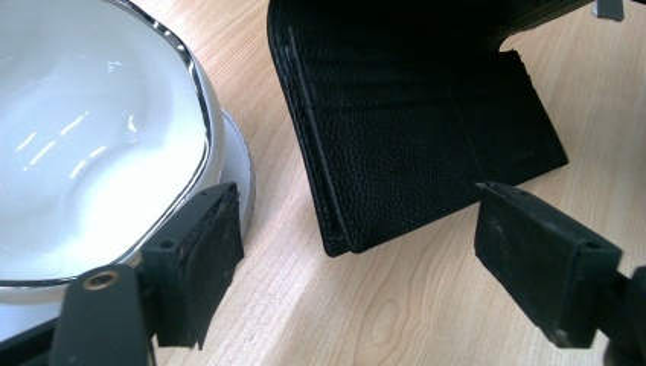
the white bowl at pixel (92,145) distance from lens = 20 cm.
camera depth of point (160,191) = 20 cm.
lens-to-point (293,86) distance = 13 cm.
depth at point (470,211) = 21 cm.
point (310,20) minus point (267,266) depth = -6 cm.
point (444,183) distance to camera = 15 cm.
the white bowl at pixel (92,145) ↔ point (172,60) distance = 9 cm.
